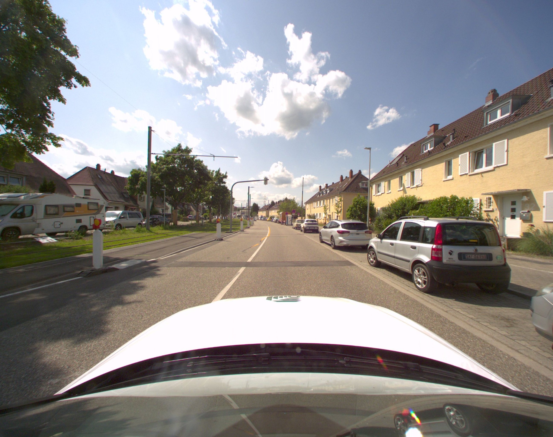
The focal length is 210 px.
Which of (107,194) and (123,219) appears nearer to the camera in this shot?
(123,219)

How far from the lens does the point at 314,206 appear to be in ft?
180

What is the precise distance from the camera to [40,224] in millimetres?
12435

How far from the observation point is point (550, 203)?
29.4 feet

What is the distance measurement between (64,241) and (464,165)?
24.5 metres

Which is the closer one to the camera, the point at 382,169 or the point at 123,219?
the point at 123,219

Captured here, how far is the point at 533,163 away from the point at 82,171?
52694mm

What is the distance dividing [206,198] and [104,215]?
26.3 m

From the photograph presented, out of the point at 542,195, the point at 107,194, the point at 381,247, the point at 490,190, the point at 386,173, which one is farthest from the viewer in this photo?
the point at 107,194

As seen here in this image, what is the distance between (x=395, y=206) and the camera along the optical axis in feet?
57.3

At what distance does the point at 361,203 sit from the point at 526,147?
46.7 ft

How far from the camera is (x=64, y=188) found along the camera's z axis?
28524 millimetres

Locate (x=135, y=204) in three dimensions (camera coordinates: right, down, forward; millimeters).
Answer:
(-29493, -2500, 42088)

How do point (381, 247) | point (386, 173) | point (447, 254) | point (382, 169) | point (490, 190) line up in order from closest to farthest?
point (447, 254) < point (381, 247) < point (490, 190) < point (386, 173) < point (382, 169)

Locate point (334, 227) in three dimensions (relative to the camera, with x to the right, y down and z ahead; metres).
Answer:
(2.73, 0.52, 10.51)

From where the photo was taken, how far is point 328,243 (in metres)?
12.4

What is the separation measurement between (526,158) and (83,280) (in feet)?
58.9

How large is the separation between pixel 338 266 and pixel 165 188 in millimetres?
28012

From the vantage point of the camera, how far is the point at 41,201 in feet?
40.8

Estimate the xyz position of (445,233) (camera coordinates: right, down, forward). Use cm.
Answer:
(400, 39, 501)

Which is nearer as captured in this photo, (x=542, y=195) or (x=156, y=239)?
(x=542, y=195)

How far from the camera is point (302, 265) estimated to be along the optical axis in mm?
6709

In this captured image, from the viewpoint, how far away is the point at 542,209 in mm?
9257
